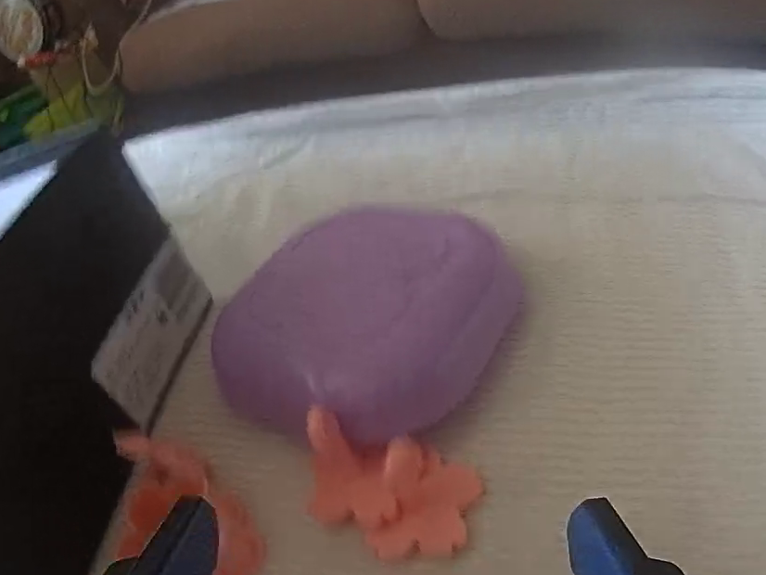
[request] How wide do my fingers need to spread to hold the purple case at (376, 318)?
[reply] 119 mm
[request] Looking at this photo, what's the depth of the purple case at (376, 318)?
[reply] 214 mm
